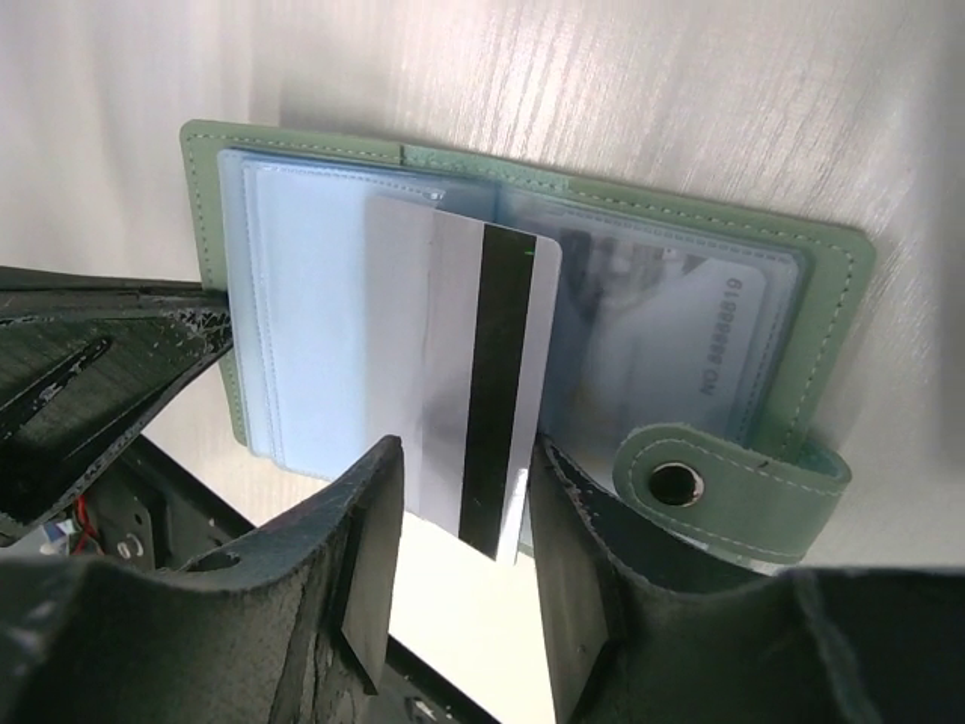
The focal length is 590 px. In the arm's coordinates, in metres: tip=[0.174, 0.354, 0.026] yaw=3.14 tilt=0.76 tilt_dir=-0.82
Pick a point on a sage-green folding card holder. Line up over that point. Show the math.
Sage-green folding card holder: pixel (765, 493)
Spot straight below the gripper: (467, 447)
Gap right in the image ≈ 0.069 m
Gap up in the image ≈ 0.014 m (as if seen from straight overhead; perspective puts the point's pixel below the landing spot)
Image right, in the arm's axes = (cos(yaw), sin(yaw)) = (cos(3.14), sin(3.14)) = (-1.000, 0.002)
Image up, in the arm's axes = (-sin(yaw), cos(yaw)) = (-0.002, -1.000)
Move = gap right × image right + gap up × image up = 0.069 × (-1.000, 0.002) + 0.014 × (-0.002, -1.000) = (-0.069, -0.014) m
New position = tip + move = (0.174, 0.354) + (-0.069, -0.014) = (0.105, 0.340) m
Distance to move = √((-0.069)² + (-0.014)²) = 0.070 m
Lined up before the move (within 0.02 m)? 0.070 ≥ 0.02, so no
